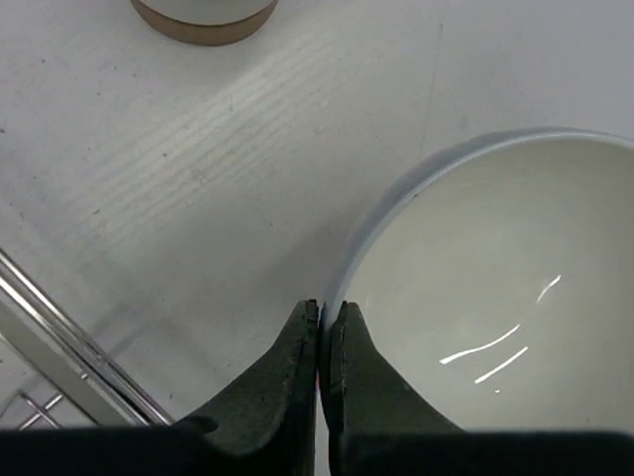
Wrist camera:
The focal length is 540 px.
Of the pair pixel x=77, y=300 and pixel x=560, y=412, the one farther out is pixel x=77, y=300.
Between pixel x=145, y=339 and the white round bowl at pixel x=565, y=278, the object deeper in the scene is pixel x=145, y=339.
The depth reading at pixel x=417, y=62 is 26cm.
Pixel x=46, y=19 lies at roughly 23cm from the camera.
